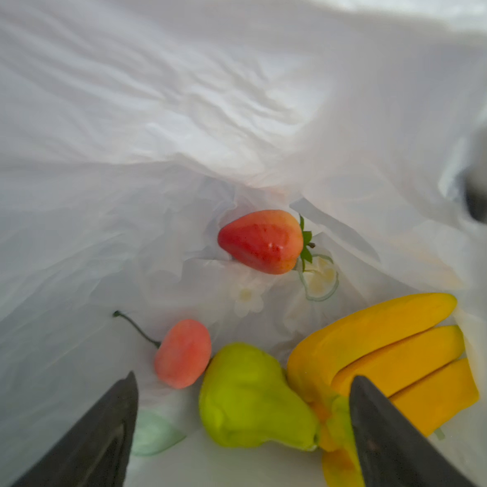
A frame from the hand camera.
[request] If I tell you to grab whichever is farther left in the image, which do you take, the small pink fruit at (182, 353) or the strawberry at (259, 241)?
[reply] The small pink fruit.
[request] Suppose a light puff of air blows the strawberry at (259, 241) slightly toward the camera's right. Do the strawberry at (259, 241) and the small pink fruit at (182, 353) end up further apart or closer together?
[reply] Further apart.
